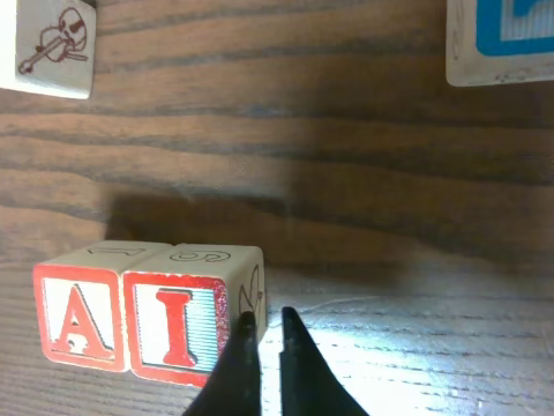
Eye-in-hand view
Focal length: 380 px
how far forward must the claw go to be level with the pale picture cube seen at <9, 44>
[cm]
Approximately 3.4 cm

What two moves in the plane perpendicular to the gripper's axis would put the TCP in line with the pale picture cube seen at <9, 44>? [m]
0.065 m to the left and 0.069 m up

